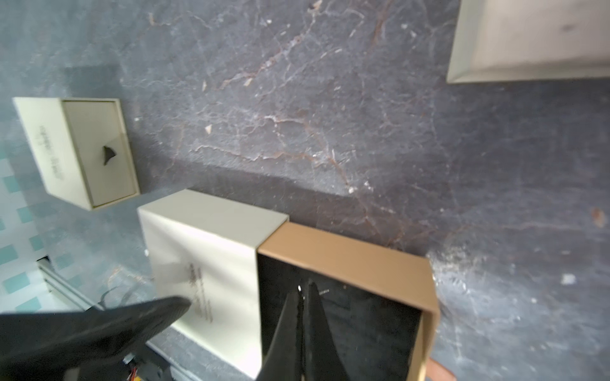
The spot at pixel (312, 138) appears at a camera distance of 11.2 centimetres.
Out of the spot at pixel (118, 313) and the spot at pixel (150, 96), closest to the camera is the spot at pixel (118, 313).
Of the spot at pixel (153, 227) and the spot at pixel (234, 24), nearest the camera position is the spot at pixel (234, 24).
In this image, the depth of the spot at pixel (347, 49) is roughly 9.4 centimetres.
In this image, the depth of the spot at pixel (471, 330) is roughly 10.4 centimetres.
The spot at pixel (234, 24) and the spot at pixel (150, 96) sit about 8.8 centimetres from each other.
